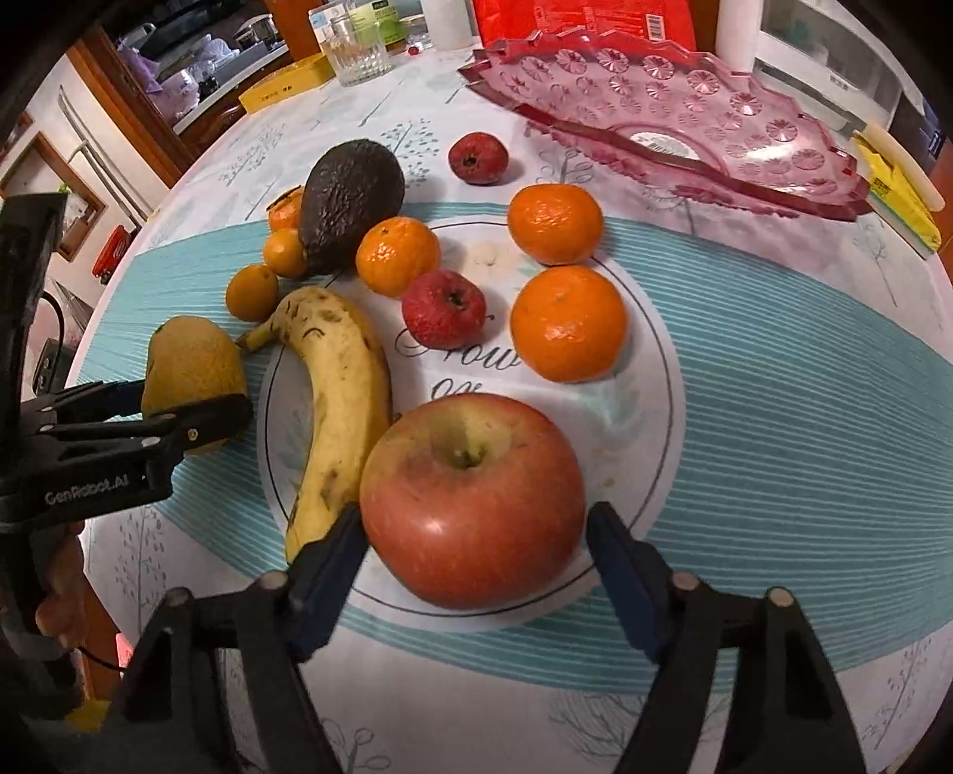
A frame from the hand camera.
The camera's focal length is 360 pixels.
What is the distance between the banana @ (339, 405) and the pink dish @ (685, 128), measured point to point? Report lengths in centimetres. Round it. Number only.
Answer:
33
Does the apple @ (473, 501) fit in 8 cm of space side to side? Return a boolean.
Answer:
True
If you stretched a string from the desk @ (774, 370) straight to the apple @ (473, 501), how long would it be? Report lengths in centimetres. Round it. Number only.
Answer:
16
What depth would a depth sensor at the camera report for the avocado @ (348, 203)? Report lengths in centimetres. Round it. Number only.
Answer:
15
I want the one farther from the camera, the desk @ (774, 370) or the apple @ (473, 501).
Answer:
desk
Which is further into the scene, the banana @ (339, 405) or the pink dish @ (685, 128)?
Answer:
pink dish
